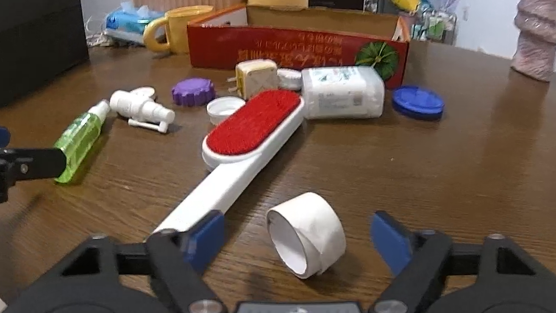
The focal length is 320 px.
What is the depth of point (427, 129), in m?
0.325
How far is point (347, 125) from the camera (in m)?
0.325
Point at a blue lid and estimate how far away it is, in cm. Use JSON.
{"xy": [415, 102], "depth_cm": 34.8}
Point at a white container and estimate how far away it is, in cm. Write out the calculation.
Position in the image: (335, 93)
Edge pixels: (302, 94), (384, 91)
Size in pixels = sqrt((384 - 302)^2 + (94 - 91)^2) = 82 px
True size: about 8.4 cm
Distance from the camera = focal length * true size / size in pixels = 320 * 8.4 / 82 = 32.8 cm
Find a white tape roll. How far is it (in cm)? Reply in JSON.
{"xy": [307, 234], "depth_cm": 15.1}
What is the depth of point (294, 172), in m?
0.258
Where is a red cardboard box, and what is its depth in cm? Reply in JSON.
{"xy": [311, 37], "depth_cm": 40.0}
